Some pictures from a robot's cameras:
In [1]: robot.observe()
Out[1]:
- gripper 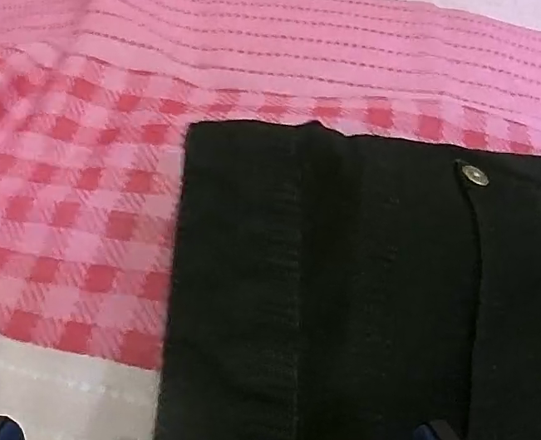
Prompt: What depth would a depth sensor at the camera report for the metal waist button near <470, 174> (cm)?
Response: 18 cm

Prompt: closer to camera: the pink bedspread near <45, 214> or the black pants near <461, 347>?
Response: The black pants

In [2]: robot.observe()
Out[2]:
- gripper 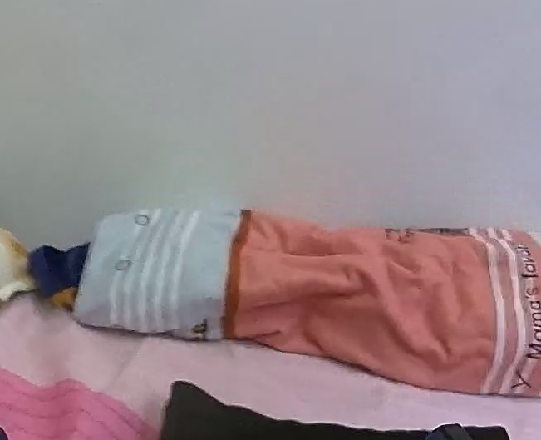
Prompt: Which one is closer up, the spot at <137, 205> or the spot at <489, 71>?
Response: The spot at <489, 71>

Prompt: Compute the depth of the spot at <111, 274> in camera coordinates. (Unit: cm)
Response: 48 cm

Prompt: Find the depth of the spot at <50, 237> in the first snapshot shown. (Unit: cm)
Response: 20 cm

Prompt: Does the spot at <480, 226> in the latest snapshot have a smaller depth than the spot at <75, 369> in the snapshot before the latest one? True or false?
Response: False

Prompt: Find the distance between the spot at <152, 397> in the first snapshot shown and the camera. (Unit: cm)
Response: 16 cm

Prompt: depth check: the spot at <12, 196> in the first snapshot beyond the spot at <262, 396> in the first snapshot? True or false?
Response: True

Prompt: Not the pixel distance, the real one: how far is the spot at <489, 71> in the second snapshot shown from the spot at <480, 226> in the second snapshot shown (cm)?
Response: 19 cm

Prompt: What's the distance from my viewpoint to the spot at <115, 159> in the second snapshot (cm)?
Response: 61 cm

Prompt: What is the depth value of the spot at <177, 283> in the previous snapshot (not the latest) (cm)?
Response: 14 cm

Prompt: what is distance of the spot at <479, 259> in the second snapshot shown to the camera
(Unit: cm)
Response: 51 cm

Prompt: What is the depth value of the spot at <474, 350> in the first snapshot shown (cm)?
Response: 14 cm

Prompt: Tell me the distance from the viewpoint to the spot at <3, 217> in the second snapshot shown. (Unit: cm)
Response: 65 cm

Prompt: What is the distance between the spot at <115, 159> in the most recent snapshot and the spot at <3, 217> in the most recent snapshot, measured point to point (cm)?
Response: 20 cm

